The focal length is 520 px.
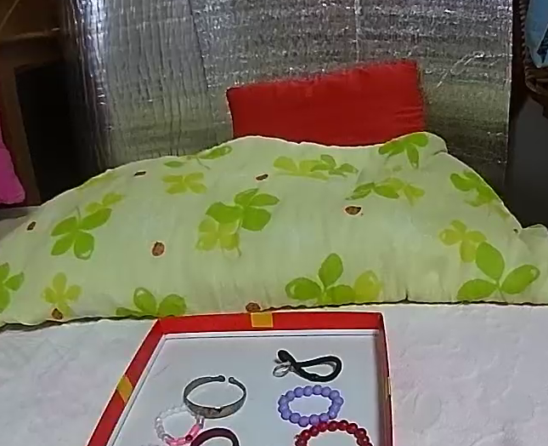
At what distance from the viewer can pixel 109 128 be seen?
4.127ft

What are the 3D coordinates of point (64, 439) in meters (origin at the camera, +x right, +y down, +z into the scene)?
(-0.217, 0.208, 0.466)

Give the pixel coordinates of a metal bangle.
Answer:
(216, 397)

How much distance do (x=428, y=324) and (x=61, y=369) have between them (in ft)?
1.490

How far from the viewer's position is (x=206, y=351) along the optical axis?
578mm

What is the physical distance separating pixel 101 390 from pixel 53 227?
31.1cm

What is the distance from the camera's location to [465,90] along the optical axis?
3.554ft

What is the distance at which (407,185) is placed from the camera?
733 mm

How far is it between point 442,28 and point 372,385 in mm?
847

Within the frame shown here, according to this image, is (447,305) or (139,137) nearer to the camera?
(447,305)

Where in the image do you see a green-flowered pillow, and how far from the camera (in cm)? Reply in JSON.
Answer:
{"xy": [257, 228], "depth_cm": 67.8}

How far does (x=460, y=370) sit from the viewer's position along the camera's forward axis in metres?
0.519

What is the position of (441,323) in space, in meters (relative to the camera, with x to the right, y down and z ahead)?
(0.206, 0.117, 0.611)

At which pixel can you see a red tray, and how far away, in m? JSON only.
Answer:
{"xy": [108, 424], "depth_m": 0.458}

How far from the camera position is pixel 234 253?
2.182 feet

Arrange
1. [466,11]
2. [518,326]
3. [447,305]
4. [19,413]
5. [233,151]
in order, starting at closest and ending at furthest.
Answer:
[19,413], [518,326], [447,305], [233,151], [466,11]

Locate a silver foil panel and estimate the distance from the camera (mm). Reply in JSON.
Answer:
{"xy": [282, 37], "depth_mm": 1124}

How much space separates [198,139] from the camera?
1.248m

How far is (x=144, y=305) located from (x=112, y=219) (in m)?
0.142

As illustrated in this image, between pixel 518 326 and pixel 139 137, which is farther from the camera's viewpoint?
pixel 139 137

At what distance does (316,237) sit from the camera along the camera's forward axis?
654 millimetres
